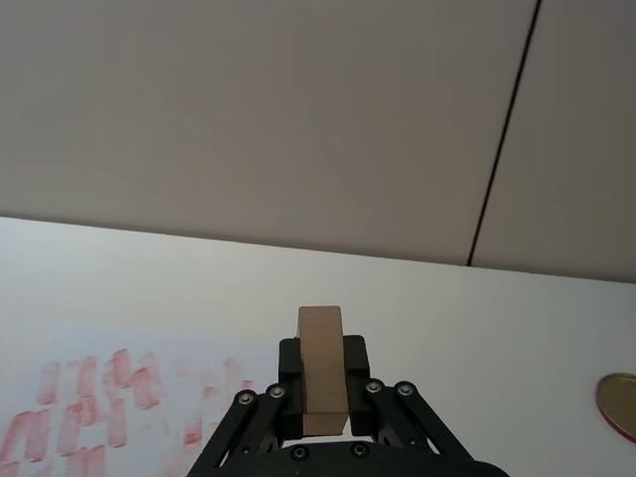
Query: What's the camera's distance to the gold round lid located at (x=635, y=411)?
Result: 35.6 centimetres.
Query: how about the stamp located at (x=321, y=369), is it farther than 10 centimetres from the camera
True or false?
Result: True.
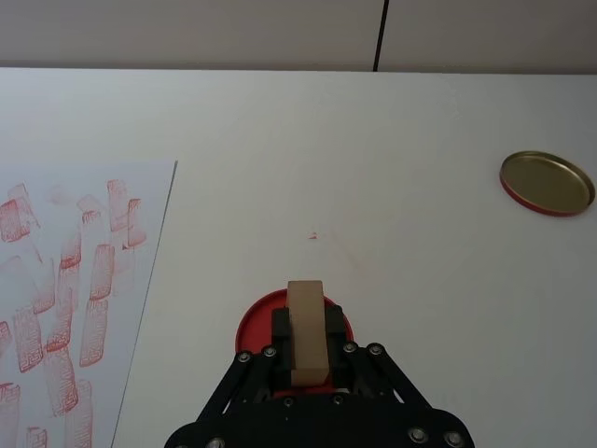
Query: What's the camera's distance to pixel (x=405, y=25)?
Result: 35.4 centimetres.
Query: how about the light-tan wooden stamp located at (x=307, y=330), is it farther than 8.5 centimetres from the camera
True or false?
Result: True.
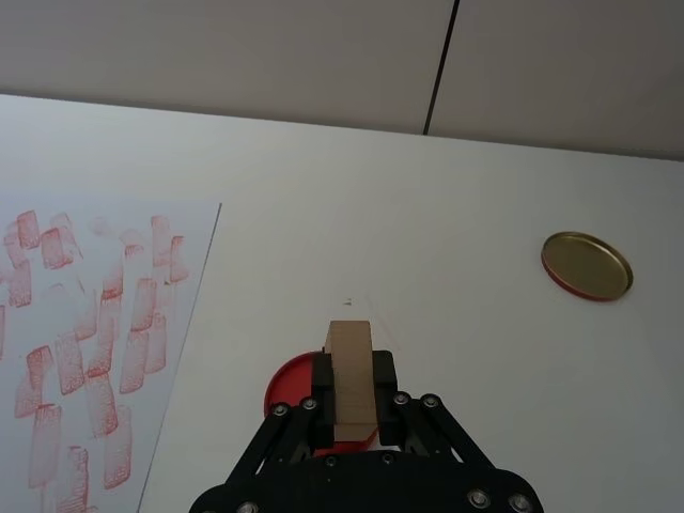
Query: What's the camera's distance to the stamp located at (x=351, y=377)?
Result: 16.0 centimetres.
Query: how about the round gold-coloured lid located at (x=586, y=265), is it farther than 16 centimetres from the camera
True or false?
Result: True.
